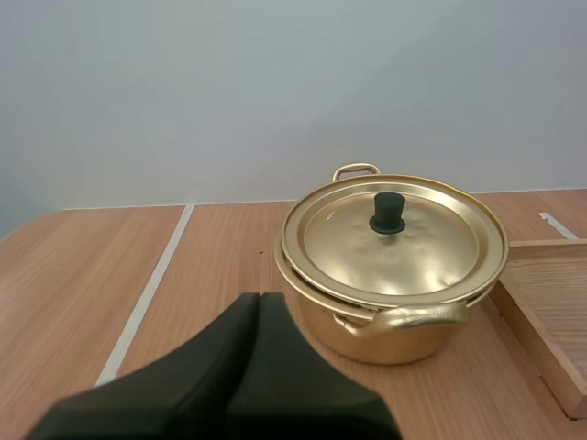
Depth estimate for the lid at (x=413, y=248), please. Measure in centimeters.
26 cm

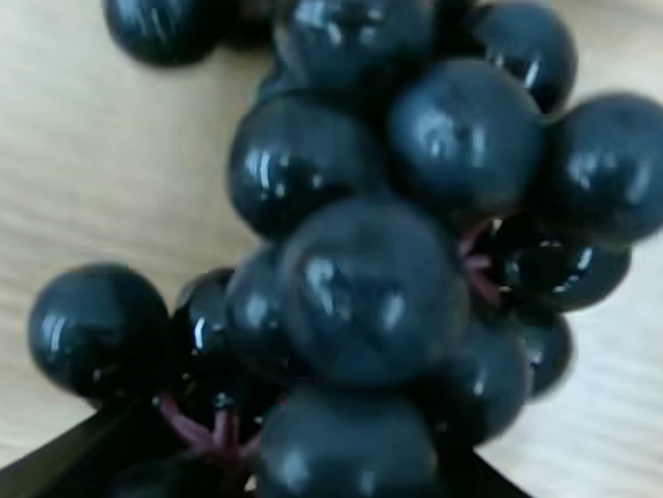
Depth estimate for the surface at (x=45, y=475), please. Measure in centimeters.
9 cm

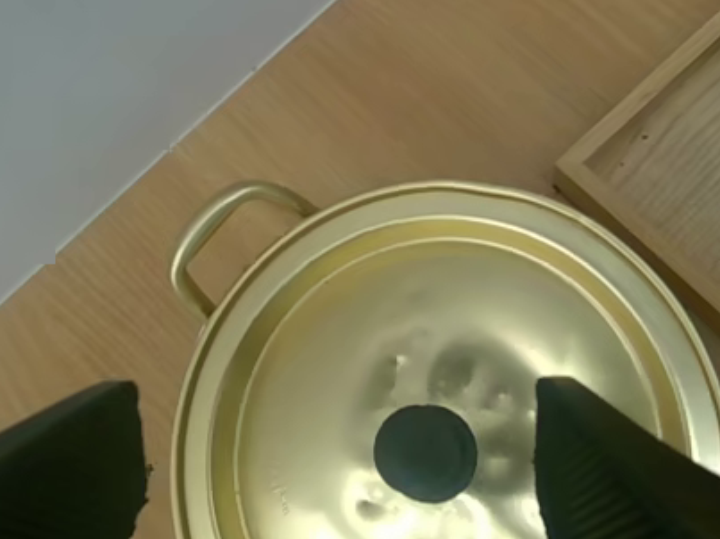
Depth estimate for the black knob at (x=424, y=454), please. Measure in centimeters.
19 cm

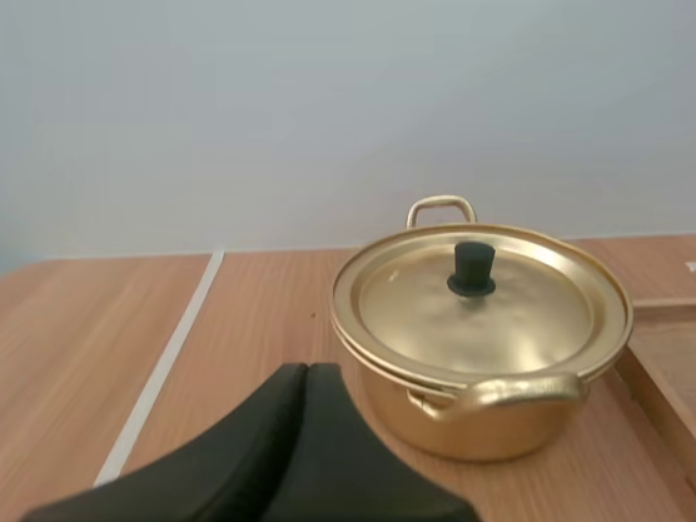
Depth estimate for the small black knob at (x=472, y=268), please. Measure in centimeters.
27 cm

